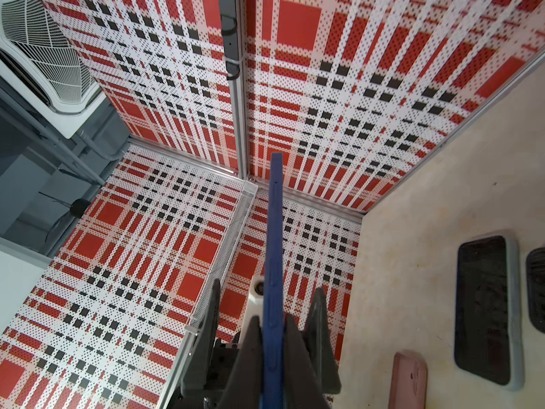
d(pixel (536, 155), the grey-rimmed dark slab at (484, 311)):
180mm
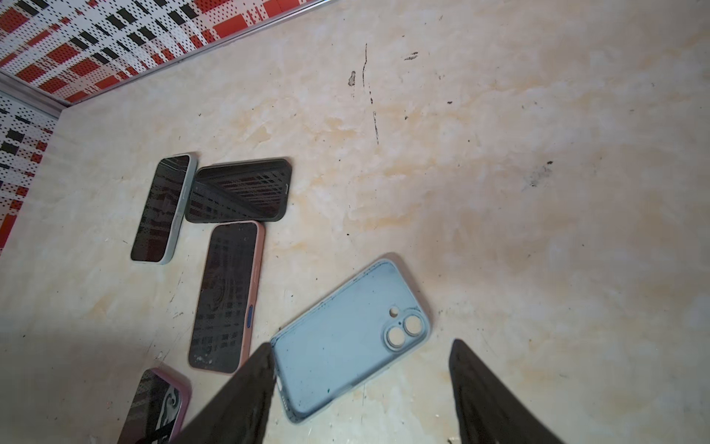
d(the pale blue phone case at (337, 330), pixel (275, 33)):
423mm
